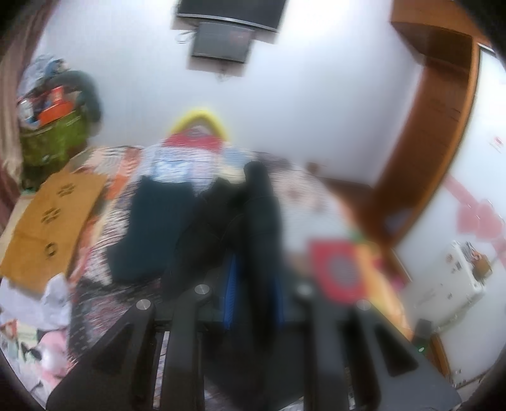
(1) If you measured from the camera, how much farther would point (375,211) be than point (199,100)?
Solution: about 0.624 meters
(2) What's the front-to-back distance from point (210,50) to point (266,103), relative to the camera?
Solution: about 0.410 meters
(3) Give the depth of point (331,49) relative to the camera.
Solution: about 1.134 meters
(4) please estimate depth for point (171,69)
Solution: about 1.060 meters
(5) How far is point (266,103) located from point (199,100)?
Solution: about 0.527 meters
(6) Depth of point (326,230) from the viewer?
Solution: about 0.567 meters
